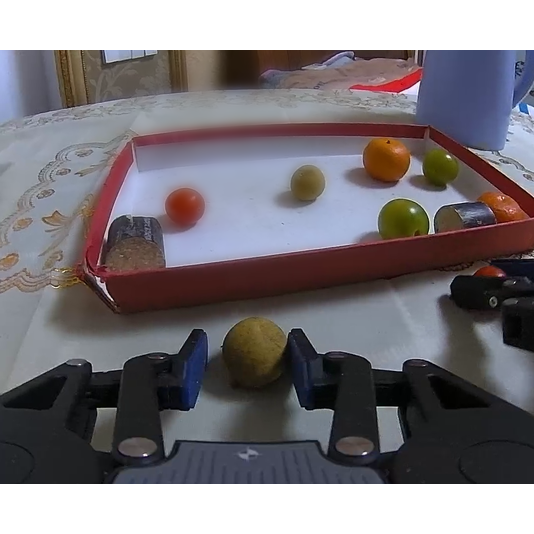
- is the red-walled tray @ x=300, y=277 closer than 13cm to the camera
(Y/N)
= N
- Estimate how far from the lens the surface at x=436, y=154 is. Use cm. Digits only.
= 30.5
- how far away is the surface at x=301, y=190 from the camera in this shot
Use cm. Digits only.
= 27.3
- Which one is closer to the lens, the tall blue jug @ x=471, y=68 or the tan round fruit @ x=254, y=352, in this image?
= tan round fruit
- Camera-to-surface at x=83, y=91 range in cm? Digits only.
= 76.2
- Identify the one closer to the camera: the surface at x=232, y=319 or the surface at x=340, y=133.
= surface at x=232, y=319
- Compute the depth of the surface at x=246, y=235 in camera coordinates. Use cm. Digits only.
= 24.6
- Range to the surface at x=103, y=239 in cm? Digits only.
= 20.0
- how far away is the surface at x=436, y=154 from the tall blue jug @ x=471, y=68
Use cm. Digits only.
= 21.0
